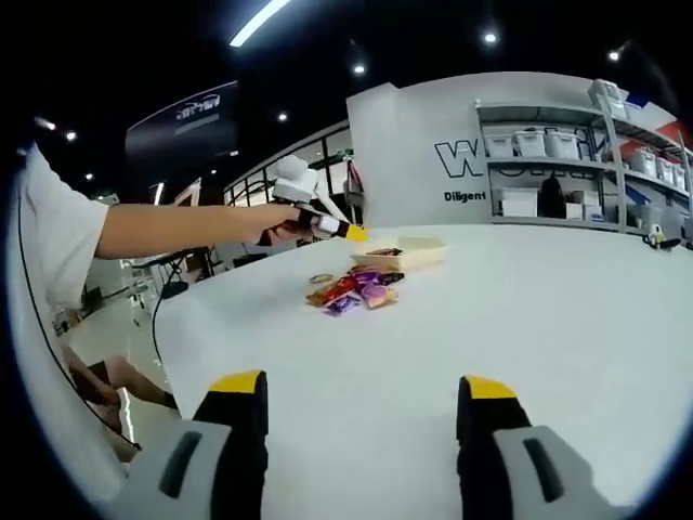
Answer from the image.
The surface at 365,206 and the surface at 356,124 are 1.18 m apart.
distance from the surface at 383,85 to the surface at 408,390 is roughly 3.31 m
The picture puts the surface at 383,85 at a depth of 2.22 m.
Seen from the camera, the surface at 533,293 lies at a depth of 0.24 m.
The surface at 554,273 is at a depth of 0.28 m.
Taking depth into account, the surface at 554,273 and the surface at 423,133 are 2.64 m apart.
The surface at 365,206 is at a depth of 2.94 m.
